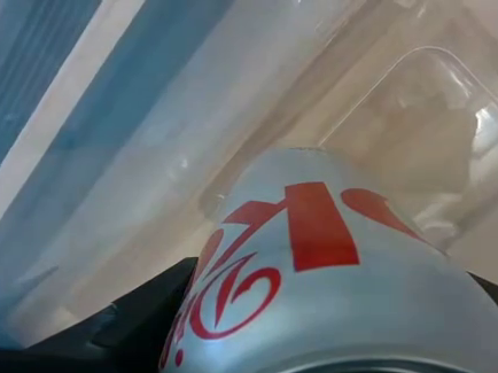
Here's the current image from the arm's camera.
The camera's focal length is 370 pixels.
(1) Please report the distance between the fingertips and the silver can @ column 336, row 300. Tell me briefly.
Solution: roughly 5.2 cm
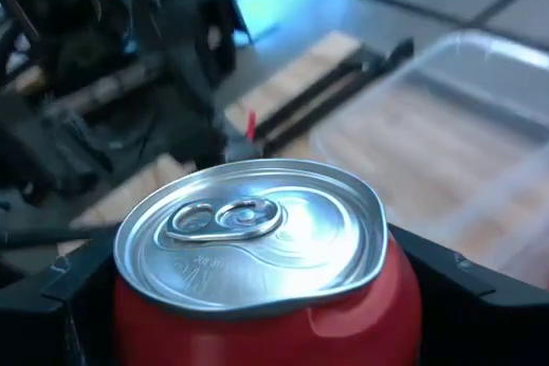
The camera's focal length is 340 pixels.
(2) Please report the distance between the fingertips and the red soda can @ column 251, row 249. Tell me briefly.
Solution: roughly 3.4 cm
